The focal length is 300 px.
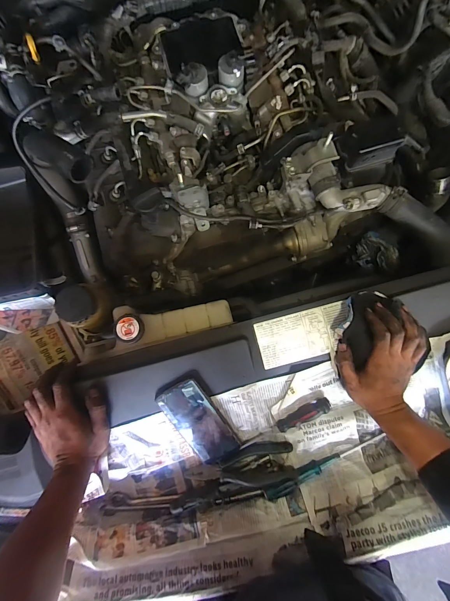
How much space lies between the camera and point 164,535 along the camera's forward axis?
496 mm

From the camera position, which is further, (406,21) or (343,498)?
(406,21)

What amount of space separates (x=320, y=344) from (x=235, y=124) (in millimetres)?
538

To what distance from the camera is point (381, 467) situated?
0.517 m

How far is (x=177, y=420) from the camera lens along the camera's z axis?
502mm

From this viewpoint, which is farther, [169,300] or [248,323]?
[169,300]

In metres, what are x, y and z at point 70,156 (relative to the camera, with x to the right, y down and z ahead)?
(-0.266, -0.248, 0.509)

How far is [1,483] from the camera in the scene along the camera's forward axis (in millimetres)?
496

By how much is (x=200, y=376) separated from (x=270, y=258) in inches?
15.31

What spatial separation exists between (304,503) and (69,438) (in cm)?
39.7

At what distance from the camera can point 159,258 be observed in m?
0.649

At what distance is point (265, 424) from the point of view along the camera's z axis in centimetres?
53.0

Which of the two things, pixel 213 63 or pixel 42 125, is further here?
pixel 213 63

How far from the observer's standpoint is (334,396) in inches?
20.79

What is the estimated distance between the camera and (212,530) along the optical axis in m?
0.491

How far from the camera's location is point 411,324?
472 millimetres

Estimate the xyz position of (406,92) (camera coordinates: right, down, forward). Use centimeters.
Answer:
(41.9, -47.7, 68.1)

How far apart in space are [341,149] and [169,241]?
0.379m

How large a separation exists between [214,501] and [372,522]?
0.262 meters

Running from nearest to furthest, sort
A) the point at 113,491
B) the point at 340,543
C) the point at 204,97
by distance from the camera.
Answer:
the point at 340,543 < the point at 113,491 < the point at 204,97

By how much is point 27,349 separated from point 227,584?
600mm

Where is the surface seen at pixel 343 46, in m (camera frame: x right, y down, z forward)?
(0.265, -0.569, 0.663)

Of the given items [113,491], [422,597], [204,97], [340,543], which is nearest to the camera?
[340,543]
